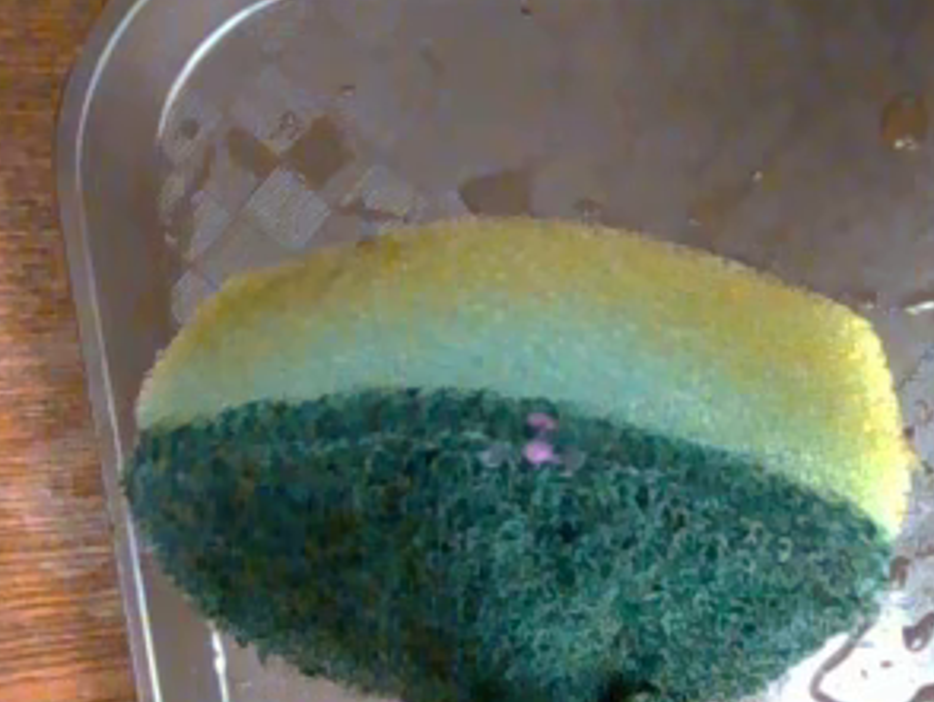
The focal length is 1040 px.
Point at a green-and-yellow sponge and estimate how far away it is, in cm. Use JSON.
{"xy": [519, 465], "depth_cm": 6.6}
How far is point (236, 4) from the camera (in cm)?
17.7
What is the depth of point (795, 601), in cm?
7.5
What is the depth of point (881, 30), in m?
0.212
